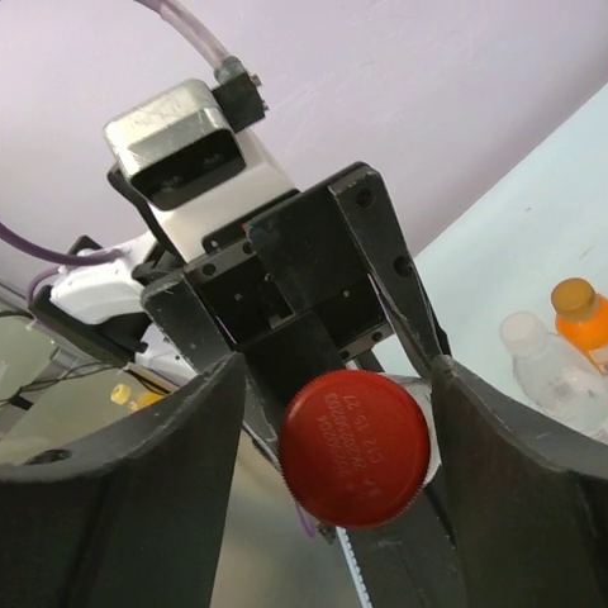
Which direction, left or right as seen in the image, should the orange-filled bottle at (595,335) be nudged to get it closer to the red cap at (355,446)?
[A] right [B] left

[B] left

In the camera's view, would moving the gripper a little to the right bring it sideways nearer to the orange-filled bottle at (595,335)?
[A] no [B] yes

[B] yes

